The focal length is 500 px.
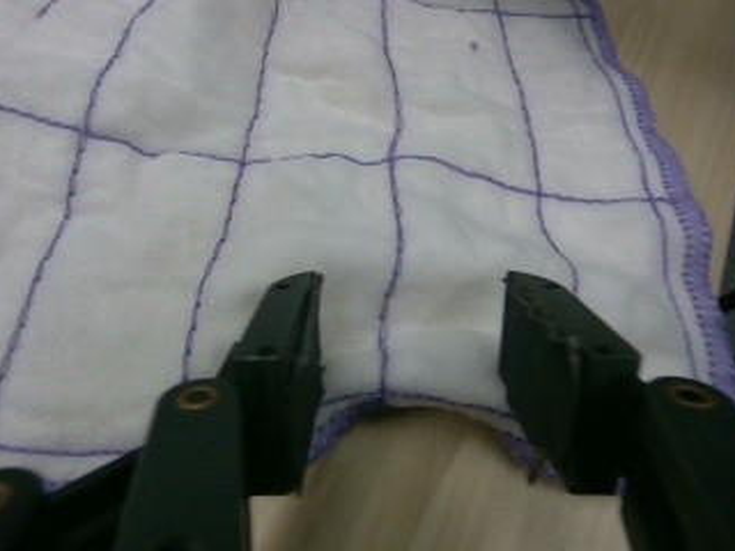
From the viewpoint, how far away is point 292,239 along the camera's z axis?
0.13 m

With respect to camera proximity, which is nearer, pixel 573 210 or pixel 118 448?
pixel 118 448

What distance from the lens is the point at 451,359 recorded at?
0.363 ft

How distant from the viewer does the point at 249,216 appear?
13.7cm

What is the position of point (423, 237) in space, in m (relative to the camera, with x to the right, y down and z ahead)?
(0.015, -0.010, 0.134)

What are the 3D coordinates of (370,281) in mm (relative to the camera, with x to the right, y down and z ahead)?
(1, 1, 124)

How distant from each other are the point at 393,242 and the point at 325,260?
0.02 m

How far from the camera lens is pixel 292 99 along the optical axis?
0.16m

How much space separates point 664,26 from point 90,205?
8.64 inches

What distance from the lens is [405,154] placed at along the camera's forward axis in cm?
15.3

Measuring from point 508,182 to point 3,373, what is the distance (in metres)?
0.14

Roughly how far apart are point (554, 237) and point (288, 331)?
0.10 meters

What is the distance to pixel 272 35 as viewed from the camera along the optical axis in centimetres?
17.7

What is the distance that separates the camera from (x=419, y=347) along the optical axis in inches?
4.63

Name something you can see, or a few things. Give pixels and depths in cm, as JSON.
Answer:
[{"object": "hem", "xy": [366, 407], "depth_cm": 11.5}]

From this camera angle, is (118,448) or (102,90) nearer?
(118,448)

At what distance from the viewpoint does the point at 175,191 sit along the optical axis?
14.1 centimetres

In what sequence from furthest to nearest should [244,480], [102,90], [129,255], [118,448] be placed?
1. [102,90]
2. [129,255]
3. [118,448]
4. [244,480]
